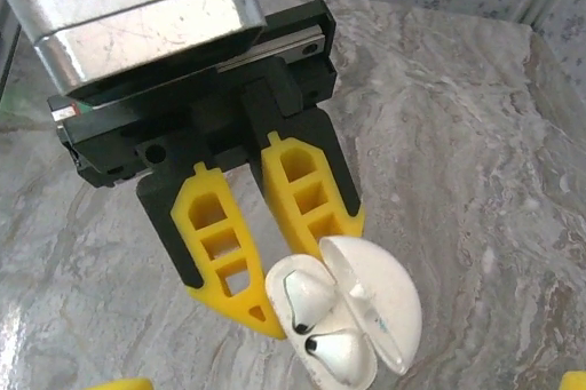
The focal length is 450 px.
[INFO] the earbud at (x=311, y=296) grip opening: 0.015 m
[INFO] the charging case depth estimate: 0.132 m
